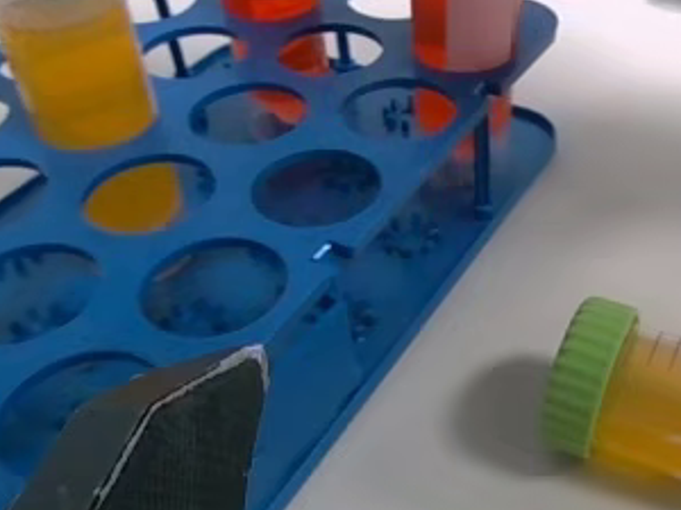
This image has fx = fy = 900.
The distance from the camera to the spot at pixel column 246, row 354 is 9.9 centimetres.
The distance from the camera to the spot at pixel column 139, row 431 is 7.3 centimetres.
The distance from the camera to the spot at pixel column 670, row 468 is 17.2 centimetres.
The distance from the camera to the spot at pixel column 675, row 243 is 23.6 centimetres.
